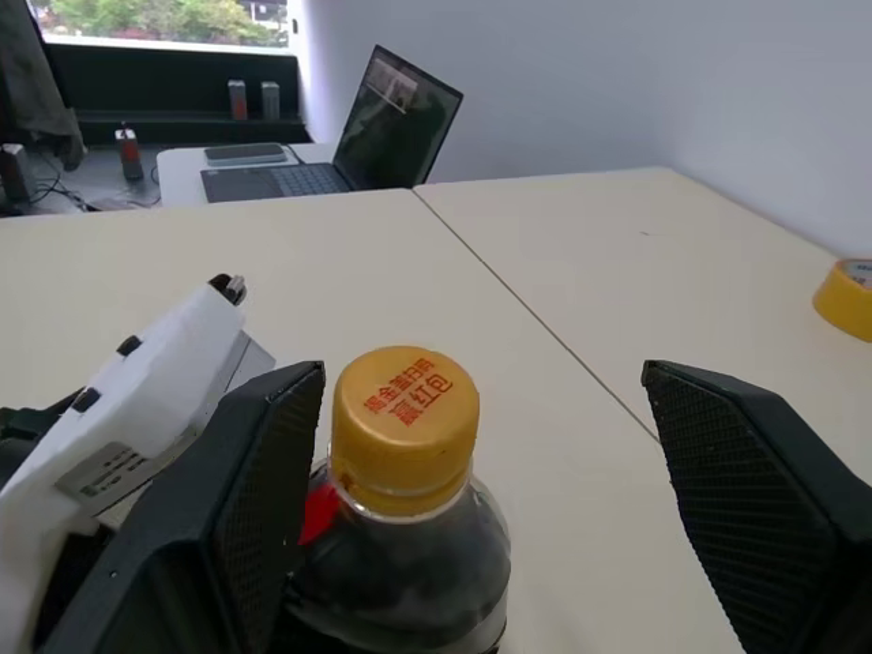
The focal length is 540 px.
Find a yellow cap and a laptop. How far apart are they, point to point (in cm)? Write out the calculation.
Yellow cap: at (403, 401), depth ≈ 10.6 cm
Laptop: at (403, 109), depth ≈ 88.5 cm
Gap in the image plane ≈ 38.1 cm
Depth gap = 88.5 − 10.6 = 77.9 cm
Distance = √(gap in the image plane² + depth gap²) = √(38.1² + 77.9²) = 86.7 cm
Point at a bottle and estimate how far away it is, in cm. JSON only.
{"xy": [403, 568], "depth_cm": 11.7}
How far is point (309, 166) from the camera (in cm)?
100.6
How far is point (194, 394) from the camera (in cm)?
11.0
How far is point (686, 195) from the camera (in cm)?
66.1
